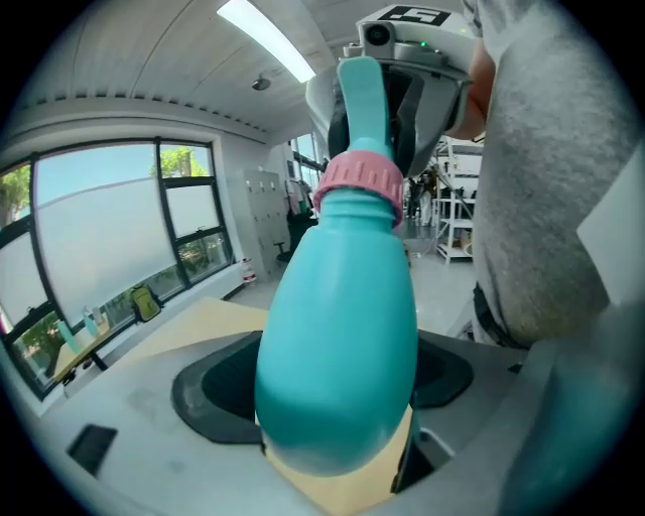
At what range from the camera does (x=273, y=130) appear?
2.634 metres

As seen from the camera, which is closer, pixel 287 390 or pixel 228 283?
pixel 287 390

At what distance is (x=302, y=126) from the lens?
96.44 inches

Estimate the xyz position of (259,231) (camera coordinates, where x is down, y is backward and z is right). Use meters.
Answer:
(-0.455, -2.296, -1.071)

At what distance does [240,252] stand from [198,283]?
890 mm

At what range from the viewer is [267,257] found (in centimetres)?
246.5

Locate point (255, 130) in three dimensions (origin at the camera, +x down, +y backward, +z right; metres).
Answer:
(-2.643, -2.384, -1.448)

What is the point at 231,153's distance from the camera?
208.6 centimetres

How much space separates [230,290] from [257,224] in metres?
1.170

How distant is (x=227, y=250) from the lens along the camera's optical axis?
8.241 ft

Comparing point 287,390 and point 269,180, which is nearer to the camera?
point 287,390

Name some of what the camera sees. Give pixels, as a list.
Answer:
- pink collar (360,184)

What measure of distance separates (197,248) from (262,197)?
135.7 centimetres

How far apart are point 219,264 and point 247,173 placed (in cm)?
161.9

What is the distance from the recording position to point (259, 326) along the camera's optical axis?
476 mm

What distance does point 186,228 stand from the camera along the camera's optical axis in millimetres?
1779

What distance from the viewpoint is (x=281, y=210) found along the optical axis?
2.844 meters
